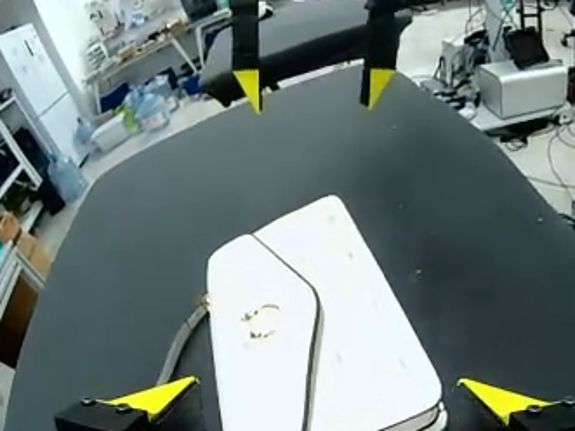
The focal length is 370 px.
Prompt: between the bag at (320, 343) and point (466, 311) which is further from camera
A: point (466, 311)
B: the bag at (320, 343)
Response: A: point (466, 311)

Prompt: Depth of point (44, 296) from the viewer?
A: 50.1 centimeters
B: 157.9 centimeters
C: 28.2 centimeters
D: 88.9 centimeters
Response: A: 50.1 centimeters

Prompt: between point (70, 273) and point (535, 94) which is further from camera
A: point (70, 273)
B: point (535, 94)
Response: B: point (535, 94)

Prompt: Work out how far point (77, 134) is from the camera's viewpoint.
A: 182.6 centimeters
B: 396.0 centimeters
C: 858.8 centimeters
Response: B: 396.0 centimeters

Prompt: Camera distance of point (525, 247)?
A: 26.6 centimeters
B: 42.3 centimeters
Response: A: 26.6 centimeters

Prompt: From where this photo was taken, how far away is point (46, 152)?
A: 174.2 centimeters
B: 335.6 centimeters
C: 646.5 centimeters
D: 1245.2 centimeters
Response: B: 335.6 centimeters

